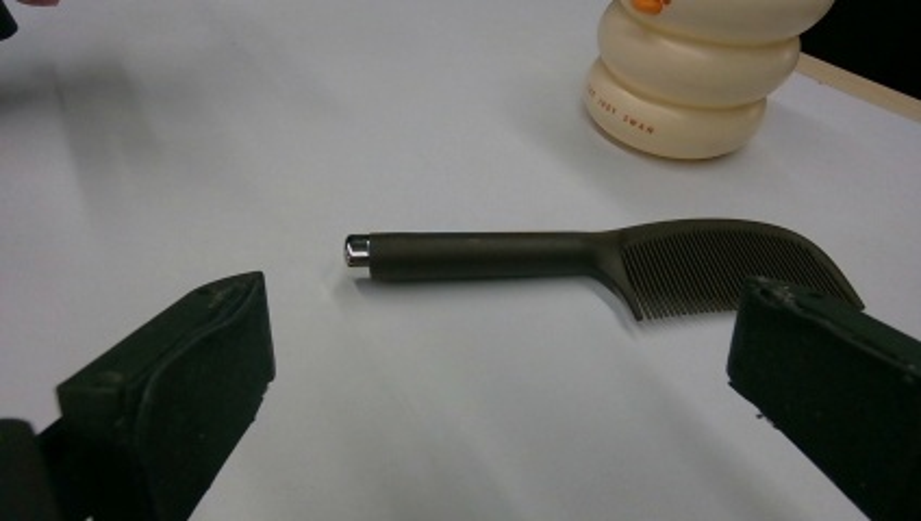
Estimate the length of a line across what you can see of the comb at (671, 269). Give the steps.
Real span: about 19.6 cm
Endpoints: (390, 282), (833, 262)
Apparent span = sqrt((833 - 390)^2 + (282 - 262)^2) = 443 px
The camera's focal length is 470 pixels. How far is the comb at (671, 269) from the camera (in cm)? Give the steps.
Distance = focal length * real span / apparent span = 470 * 19.6 / 443 = 20.8 cm
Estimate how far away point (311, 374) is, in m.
0.170
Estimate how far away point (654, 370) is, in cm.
17.7
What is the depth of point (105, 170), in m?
0.242
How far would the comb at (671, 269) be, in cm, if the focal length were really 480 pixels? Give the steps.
Distance = focal length * real span / apparent span = 480 * 19.6 / 443 = 21.2 cm
